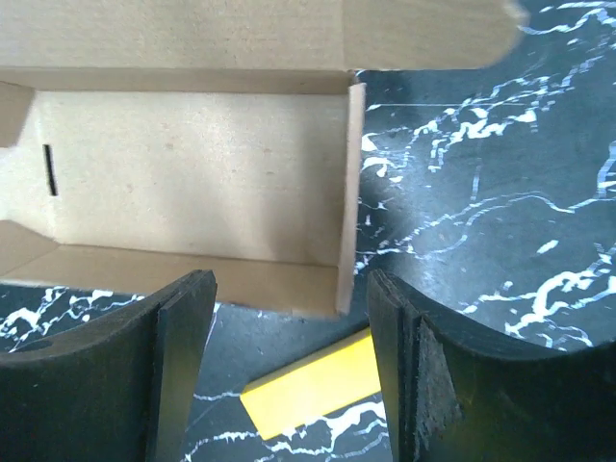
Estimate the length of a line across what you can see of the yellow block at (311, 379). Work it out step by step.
Physical size ~ 3.1 cm
Endpoints: (302, 359), (327, 413)
Apparent size = sqrt((327 - 302)**2 + (413 - 359)**2) = 60 px
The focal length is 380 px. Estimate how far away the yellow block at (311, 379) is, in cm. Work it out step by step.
Distance from the camera = focal length * physical size / apparent size = 380 * 3.1 / 60 = 19.6 cm
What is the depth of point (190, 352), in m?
0.122
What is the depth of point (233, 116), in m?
0.202
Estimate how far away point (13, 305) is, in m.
0.240
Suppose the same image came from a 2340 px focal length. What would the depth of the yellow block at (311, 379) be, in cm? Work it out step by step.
Distance from the camera = focal length * physical size / apparent size = 2340 * 3.1 / 60 = 120.9 cm
